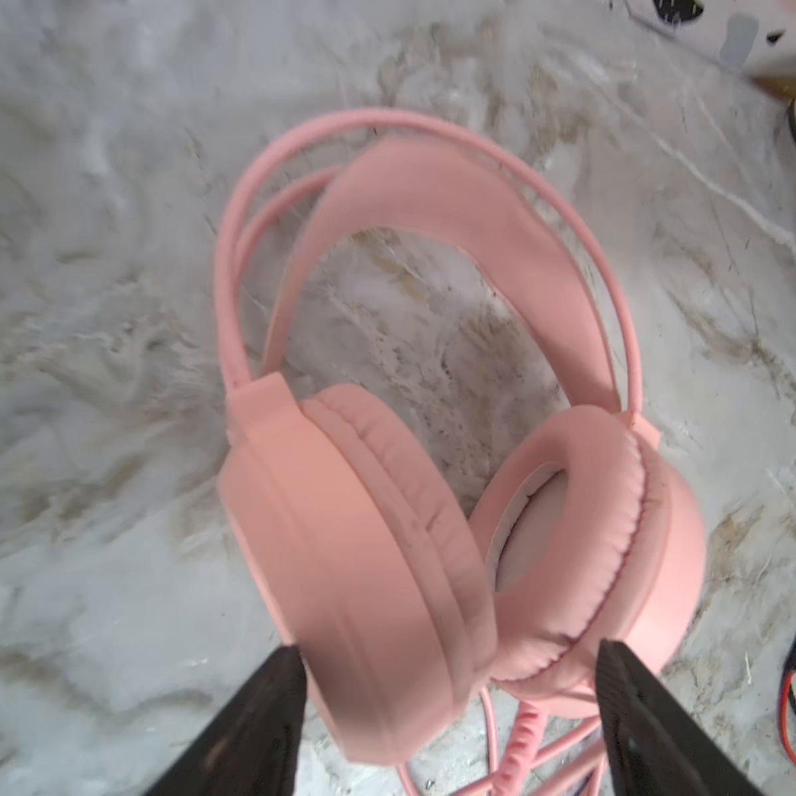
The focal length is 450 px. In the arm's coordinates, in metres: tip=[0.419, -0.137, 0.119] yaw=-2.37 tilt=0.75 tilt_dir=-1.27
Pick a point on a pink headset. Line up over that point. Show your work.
Pink headset: pixel (420, 603)
Going straight down, the gripper lands at: (436, 665)
Gap right in the image ≈ -0.004 m
Gap up in the image ≈ 0.013 m
Image right, in the arm's axes = (cos(yaw), sin(yaw)) = (cos(-2.37), sin(-2.37)) = (-0.717, -0.697)
Image up, in the arm's axes = (-sin(yaw), cos(yaw)) = (0.697, -0.717)
Move = gap right × image right + gap up × image up = -0.004 × (-0.717, -0.697) + 0.013 × (0.697, -0.717) = (0.012, -0.007) m
Target = tip + move = (0.419, -0.137) + (0.012, -0.007) = (0.431, -0.144) m
Length of the move = √(0.012² + (-0.007)²) = 0.014 m
Already lined up (within 0.02 m)? 0.014 < 0.02, so yes
